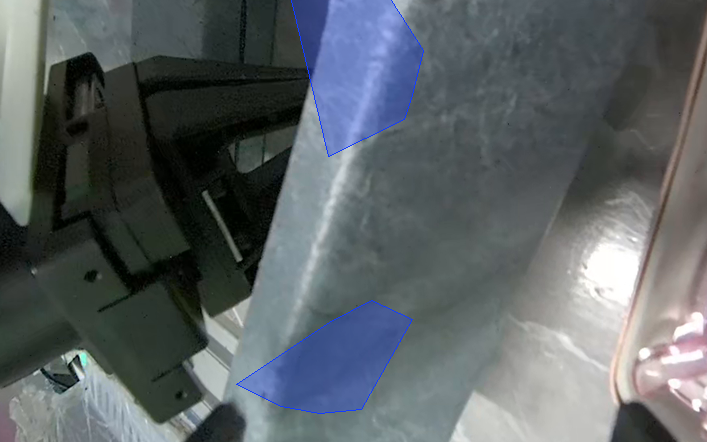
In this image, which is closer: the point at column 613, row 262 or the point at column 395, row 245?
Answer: the point at column 395, row 245
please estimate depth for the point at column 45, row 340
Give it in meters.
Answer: about 0.157 meters
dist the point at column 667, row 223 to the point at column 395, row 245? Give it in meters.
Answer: about 0.081 meters
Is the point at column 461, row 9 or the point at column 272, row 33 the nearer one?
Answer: the point at column 461, row 9
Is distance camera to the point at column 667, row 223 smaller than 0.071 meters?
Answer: no
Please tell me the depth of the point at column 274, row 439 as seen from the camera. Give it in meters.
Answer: about 0.121 meters
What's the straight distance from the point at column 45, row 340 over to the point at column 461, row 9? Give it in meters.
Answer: about 0.137 meters
